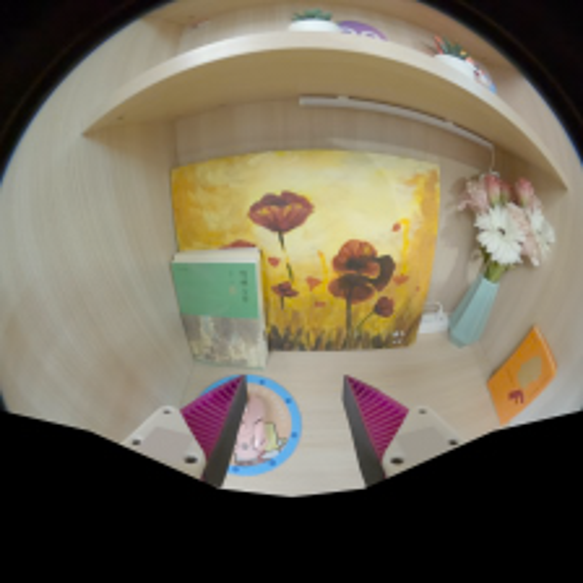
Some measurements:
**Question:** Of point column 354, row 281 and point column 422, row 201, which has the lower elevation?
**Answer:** point column 354, row 281

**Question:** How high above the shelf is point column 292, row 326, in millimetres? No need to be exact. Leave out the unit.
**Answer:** 70

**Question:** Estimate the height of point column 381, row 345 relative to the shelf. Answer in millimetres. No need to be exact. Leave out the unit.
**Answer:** 19

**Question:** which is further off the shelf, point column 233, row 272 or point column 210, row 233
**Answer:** point column 210, row 233

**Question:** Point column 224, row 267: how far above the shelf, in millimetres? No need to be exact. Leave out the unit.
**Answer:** 220

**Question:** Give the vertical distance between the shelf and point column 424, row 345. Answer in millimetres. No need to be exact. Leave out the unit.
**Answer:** 0

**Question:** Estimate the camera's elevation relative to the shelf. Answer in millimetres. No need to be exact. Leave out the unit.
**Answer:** 410

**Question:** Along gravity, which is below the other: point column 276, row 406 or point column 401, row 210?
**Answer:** point column 276, row 406

